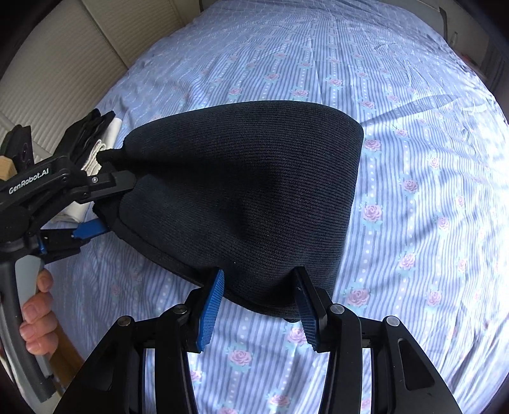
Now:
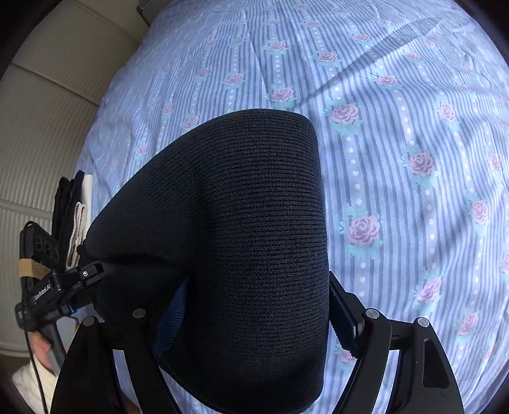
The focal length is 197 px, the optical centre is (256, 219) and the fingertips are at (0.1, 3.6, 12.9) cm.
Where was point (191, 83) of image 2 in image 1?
[260, 80]
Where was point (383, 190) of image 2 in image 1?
[386, 193]
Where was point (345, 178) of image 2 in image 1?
[366, 180]
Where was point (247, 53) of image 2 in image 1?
[312, 78]
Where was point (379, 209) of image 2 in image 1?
[382, 203]
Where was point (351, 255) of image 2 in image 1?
[363, 225]
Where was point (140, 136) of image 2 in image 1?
[198, 102]
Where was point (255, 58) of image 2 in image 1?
[318, 84]
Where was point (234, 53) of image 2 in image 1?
[302, 74]
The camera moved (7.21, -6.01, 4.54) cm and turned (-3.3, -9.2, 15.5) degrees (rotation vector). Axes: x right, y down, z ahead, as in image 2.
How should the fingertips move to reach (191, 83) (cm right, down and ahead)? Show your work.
Match in image 1: (260, 80)
Lens distortion: too large to triangulate
Estimated depth ≈ 20.8 cm
Right of the camera ≈ -8.9 cm
Down from the camera ≈ -18.4 cm
Offset = (right, down, depth) − fingertips = (-8.9, -18.4, 20.8) − (0.1, 3.6, 12.9) = (-9.0, -22.0, 7.9) cm
If I closed now, would that point be between the fingertips? no
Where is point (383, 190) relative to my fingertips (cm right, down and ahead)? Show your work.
Match in image 1: (386, 193)
Lens distortion: too large to triangulate
Estimated depth ≈ 11.0 cm
Right of the camera ≈ 8.4 cm
Down from the camera ≈ -1.9 cm
Offset = (right, down, depth) − fingertips = (8.4, -1.9, 11.0) − (0.1, 3.6, 12.9) = (8.3, -5.5, -1.9) cm
If I closed now, would that point be between the fingertips? no
